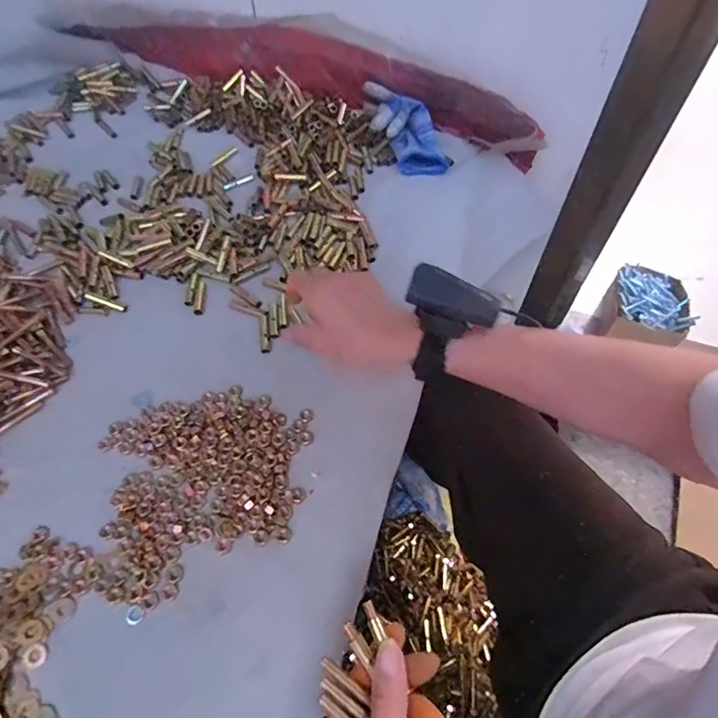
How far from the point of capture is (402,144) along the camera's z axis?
2.154ft

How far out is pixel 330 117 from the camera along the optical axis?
70.6cm

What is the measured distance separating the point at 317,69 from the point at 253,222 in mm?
305

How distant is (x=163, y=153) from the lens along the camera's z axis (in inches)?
27.51

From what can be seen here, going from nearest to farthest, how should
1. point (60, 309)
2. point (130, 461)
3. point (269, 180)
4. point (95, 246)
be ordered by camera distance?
1. point (130, 461)
2. point (60, 309)
3. point (95, 246)
4. point (269, 180)

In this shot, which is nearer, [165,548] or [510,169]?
[165,548]

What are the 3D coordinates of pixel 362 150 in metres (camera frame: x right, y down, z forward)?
(0.005, -0.303, 0.675)

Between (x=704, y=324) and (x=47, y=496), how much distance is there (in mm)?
1345

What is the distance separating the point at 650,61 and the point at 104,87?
2.784 ft

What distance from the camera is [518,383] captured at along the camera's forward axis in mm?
367

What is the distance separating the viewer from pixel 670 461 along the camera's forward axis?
335mm

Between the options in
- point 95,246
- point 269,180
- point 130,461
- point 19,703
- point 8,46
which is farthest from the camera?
point 8,46

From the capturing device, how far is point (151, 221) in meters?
0.605

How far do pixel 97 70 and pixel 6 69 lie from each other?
0.142 metres

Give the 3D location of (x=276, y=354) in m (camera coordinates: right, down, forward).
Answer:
(-0.086, -0.005, 0.485)

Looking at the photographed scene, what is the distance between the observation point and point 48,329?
0.514 metres

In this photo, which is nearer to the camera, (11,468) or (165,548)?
(165,548)

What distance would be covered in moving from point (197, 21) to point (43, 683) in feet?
2.767

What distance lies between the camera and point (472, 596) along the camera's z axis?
74.8 centimetres

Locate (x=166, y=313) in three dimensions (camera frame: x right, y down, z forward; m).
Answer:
(-0.218, -0.052, 0.527)

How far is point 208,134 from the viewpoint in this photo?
726mm

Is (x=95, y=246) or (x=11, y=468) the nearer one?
(x=11, y=468)

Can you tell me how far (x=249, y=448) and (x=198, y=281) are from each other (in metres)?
0.223
